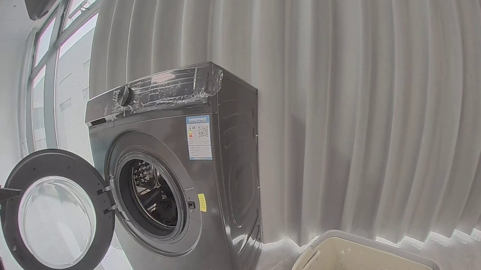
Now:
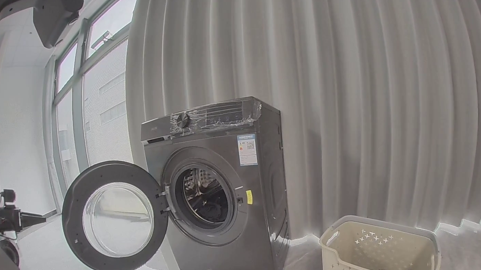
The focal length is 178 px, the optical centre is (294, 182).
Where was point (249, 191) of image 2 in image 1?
[201, 195]
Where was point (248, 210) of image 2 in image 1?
[202, 218]
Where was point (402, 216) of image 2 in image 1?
[392, 223]
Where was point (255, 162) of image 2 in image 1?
[208, 156]
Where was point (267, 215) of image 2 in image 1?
[227, 222]
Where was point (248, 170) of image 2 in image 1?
[201, 166]
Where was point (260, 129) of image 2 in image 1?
[220, 108]
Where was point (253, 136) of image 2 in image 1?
[207, 118]
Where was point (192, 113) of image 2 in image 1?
[135, 86]
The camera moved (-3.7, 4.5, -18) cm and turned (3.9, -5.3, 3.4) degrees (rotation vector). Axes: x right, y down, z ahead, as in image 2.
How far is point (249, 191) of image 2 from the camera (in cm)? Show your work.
In image 1: (201, 195)
Lens distortion: too large to triangulate
Estimated depth ≈ 64.9 cm
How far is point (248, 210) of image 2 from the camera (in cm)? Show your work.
In image 1: (202, 218)
Lens distortion: too large to triangulate
Estimated depth ≈ 67.5 cm
